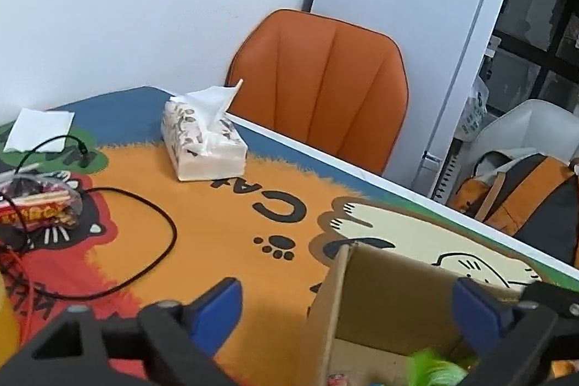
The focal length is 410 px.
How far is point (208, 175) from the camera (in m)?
0.49
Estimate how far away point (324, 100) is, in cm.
110.2
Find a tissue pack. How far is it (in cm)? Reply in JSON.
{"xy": [202, 142], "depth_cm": 46.1}
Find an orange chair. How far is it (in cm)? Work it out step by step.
Location: (323, 84)
Edges: (240, 46), (405, 115)
Size in the image = √((405 − 240)² + (115 − 46)²) = 179 px
Real size ≈ 46.5 cm
Depth = focal length × real size / size in the image = 410 × 46.5 / 179 = 106.5 cm
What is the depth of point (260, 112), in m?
1.05
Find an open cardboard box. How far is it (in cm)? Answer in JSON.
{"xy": [381, 304], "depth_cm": 30.7}
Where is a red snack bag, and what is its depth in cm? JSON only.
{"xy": [18, 208], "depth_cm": 29.0}
